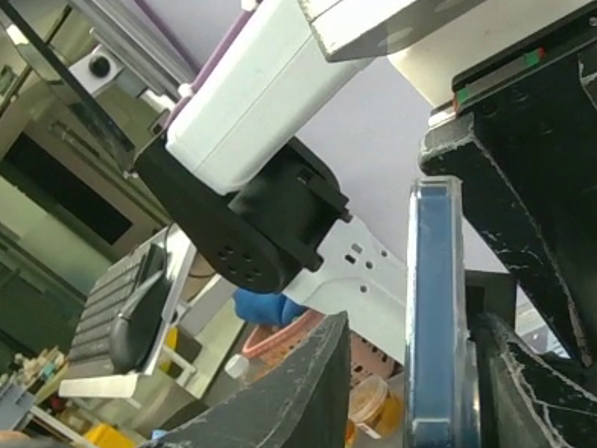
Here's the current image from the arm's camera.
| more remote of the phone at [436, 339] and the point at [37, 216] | the point at [37, 216] |
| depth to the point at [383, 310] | 461 mm |
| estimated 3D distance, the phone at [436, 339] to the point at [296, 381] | 28 mm |
